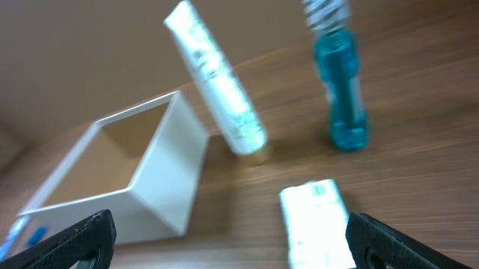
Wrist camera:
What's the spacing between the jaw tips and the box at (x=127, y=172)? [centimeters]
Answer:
approx. 42.6 centimetres
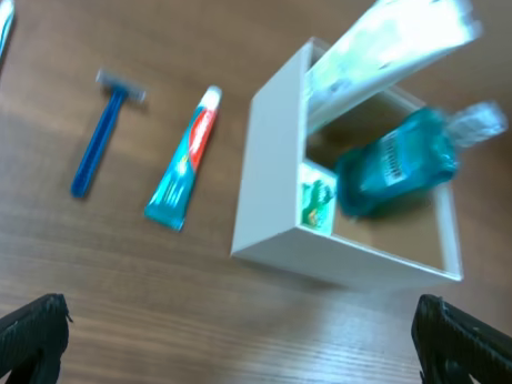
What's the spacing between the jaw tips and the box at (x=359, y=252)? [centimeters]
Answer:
approx. 20.6 centimetres
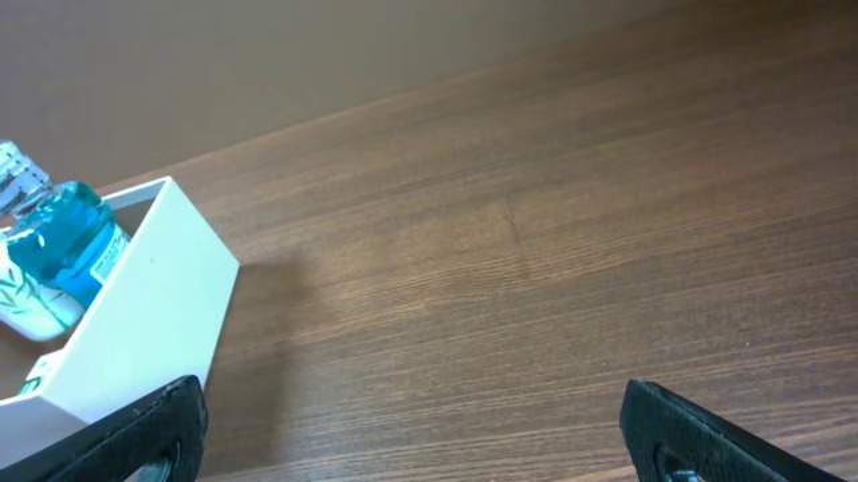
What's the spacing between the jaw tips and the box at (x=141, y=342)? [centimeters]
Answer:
approx. 23.9 centimetres
